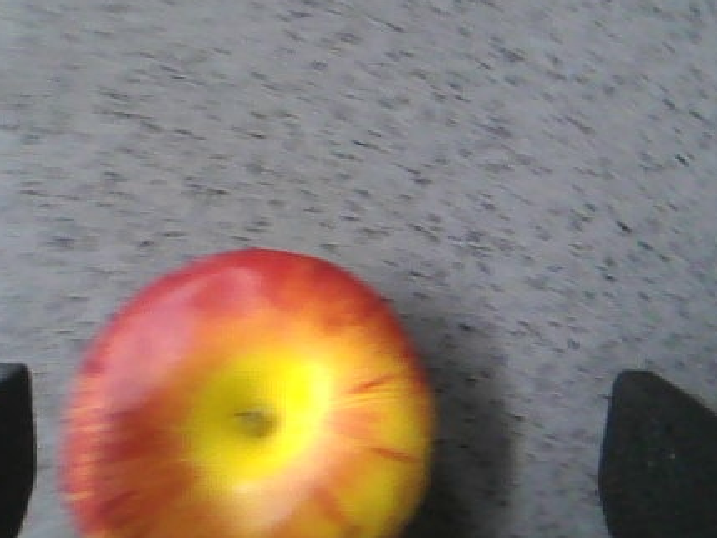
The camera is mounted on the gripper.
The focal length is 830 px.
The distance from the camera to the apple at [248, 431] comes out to fifteen centimetres.
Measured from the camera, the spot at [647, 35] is twenty-five centimetres away.
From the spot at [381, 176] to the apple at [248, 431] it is ten centimetres.
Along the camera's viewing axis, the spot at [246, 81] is twenty-three centimetres out.
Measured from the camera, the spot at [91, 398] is fifteen centimetres away.
